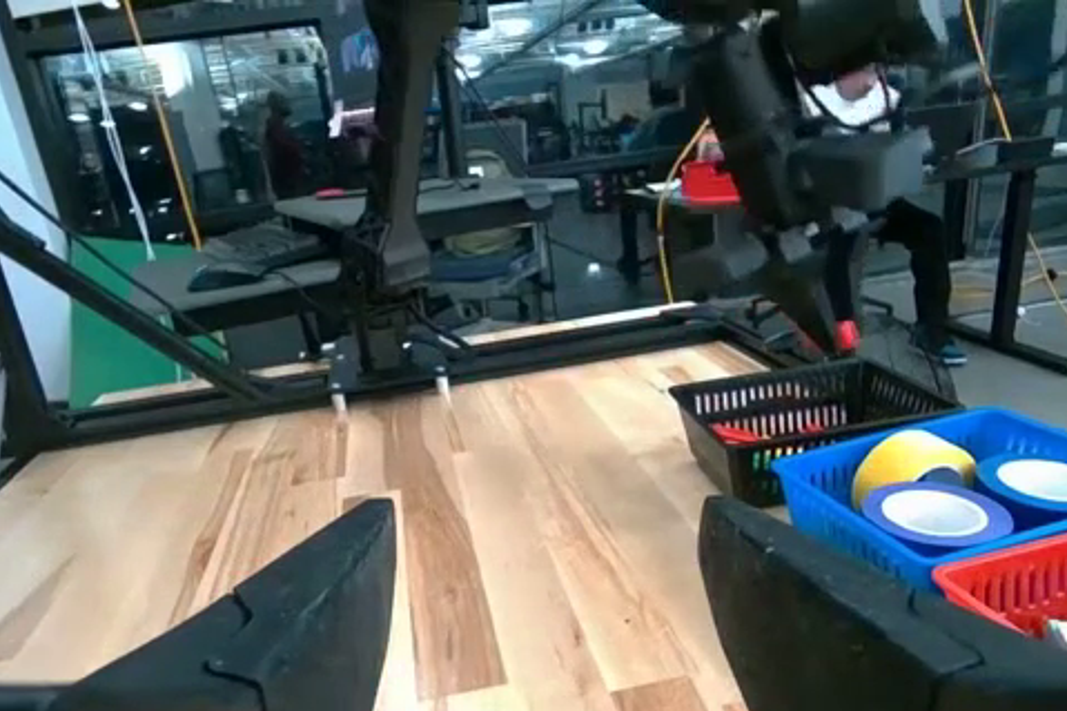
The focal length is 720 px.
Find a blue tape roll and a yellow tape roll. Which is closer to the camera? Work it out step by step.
Blue tape roll: at (1048, 491), depth ~ 34.5 cm
Yellow tape roll: at (914, 455), depth ~ 38.0 cm
Compare the depths: 34.5 < 38.0
Answer: blue tape roll
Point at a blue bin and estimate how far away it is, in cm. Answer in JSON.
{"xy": [994, 433], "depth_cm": 41.7}
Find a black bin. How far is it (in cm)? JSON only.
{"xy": [816, 404], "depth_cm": 53.5}
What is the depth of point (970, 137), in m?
2.65
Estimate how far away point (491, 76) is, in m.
3.48
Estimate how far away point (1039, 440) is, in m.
0.39
